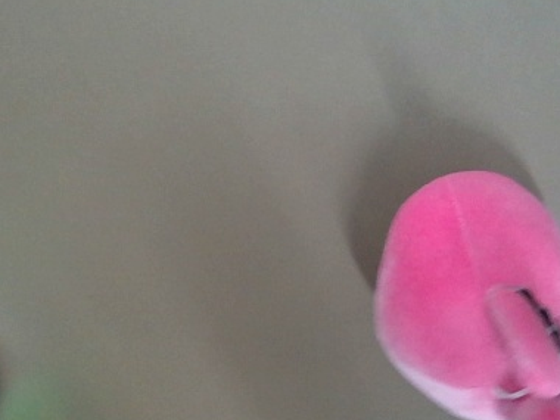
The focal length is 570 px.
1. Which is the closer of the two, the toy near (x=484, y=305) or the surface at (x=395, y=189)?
The toy near (x=484, y=305) is closer.
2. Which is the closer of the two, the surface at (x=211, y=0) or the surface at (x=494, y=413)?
The surface at (x=494, y=413) is closer.
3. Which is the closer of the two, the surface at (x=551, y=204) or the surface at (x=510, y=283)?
The surface at (x=510, y=283) is closer.
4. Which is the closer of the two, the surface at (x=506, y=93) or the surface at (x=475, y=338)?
The surface at (x=475, y=338) is closer.
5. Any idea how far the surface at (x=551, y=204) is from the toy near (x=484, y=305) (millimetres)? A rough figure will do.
138mm
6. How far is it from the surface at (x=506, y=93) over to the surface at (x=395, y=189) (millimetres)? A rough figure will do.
Roughly 104mm in a straight line.
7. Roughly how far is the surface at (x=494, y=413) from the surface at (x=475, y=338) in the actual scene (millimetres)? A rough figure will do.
Roughly 59mm in a straight line.
